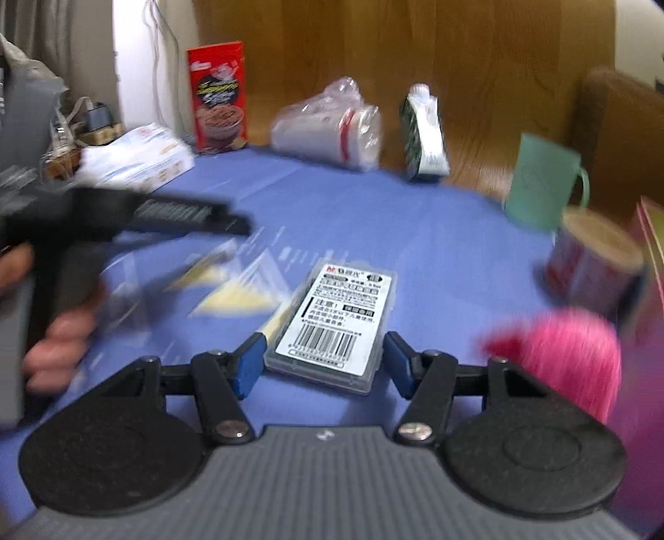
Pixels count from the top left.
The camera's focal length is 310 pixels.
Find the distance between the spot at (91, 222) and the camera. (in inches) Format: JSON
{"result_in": 4.1}

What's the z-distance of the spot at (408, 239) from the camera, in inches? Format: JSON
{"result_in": 10.0}

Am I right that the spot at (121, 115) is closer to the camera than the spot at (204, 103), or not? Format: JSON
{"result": false}

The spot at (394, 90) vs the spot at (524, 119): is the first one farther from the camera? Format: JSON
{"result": true}

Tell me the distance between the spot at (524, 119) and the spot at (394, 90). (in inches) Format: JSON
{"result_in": 7.8}

